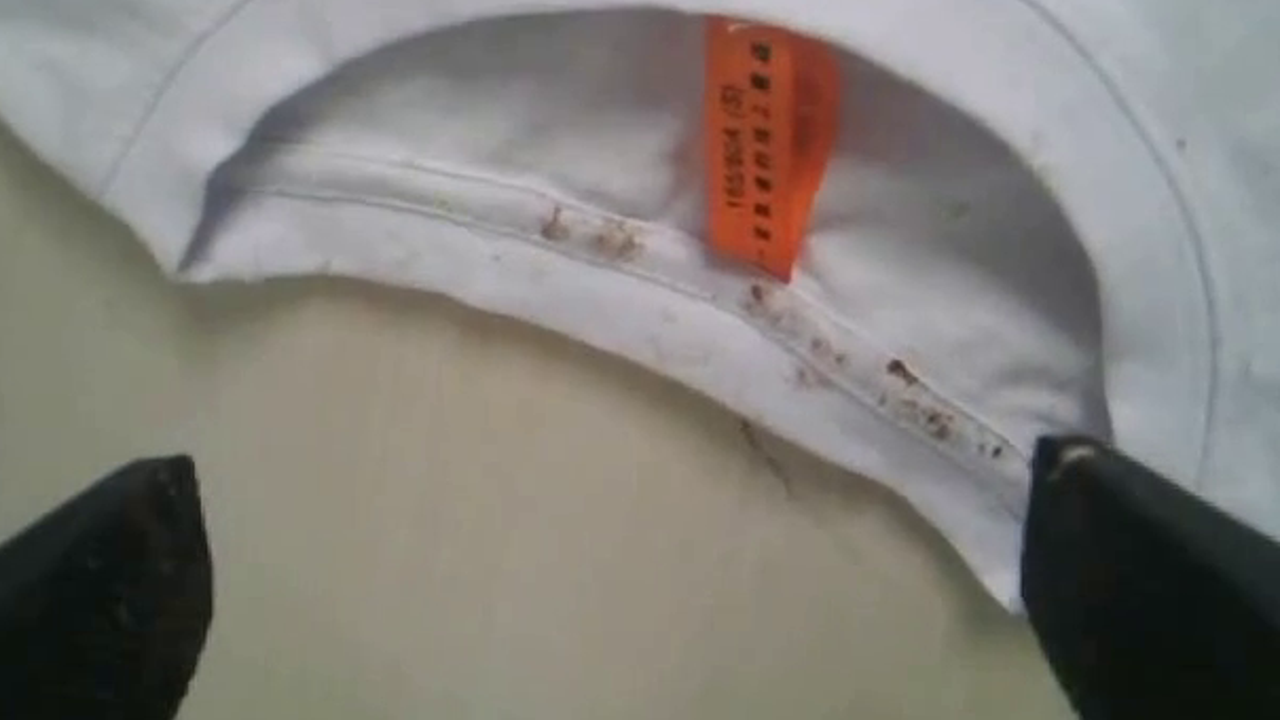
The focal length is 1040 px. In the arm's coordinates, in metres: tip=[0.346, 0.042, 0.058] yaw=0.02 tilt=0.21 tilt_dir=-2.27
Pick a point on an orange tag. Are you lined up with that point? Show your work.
Orange tag: pixel (771, 145)
Spot straight below the gripper: (668, 211)
Error right in the picture: about 0.017 m
Error up in the picture: about 0.020 m
Picture right, in the arm's axes = (cos(yaw), sin(yaw)) = (cos(0.02), sin(0.02)) = (1.000, 0.020)
Picture up, in the arm's axes = (-sin(yaw), cos(yaw)) = (-0.020, 1.000)
Move = error right * picture right + error up * picture up = 0.017 * (1.000, 0.020) + 0.020 * (-0.020, 1.000) = (0.017, 0.020) m
Goal = tip + move = (0.346, 0.042) + (0.017, 0.020) = (0.363, 0.062) m
Length of the move = sqrt(0.017^2 + 0.020^2) = 0.026 m
Lined up (within 0.02 m)? 0.026 >= 0.02, so no
